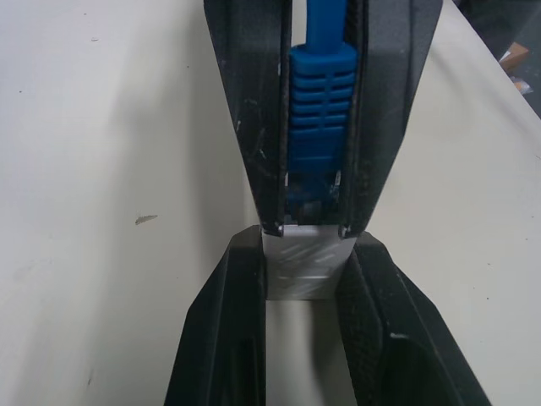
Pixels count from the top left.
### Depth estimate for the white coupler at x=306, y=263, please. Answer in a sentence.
The white coupler at x=306, y=263 sits about 76 millimetres away.

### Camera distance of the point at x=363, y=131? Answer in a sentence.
It's about 56 millimetres away.

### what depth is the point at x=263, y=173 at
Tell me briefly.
Approximately 61 millimetres.

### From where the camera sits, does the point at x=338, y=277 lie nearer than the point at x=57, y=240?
yep

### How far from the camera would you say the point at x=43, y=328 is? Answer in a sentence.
Its depth is about 88 millimetres.

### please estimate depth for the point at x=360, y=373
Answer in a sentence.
I'd say 68 millimetres.

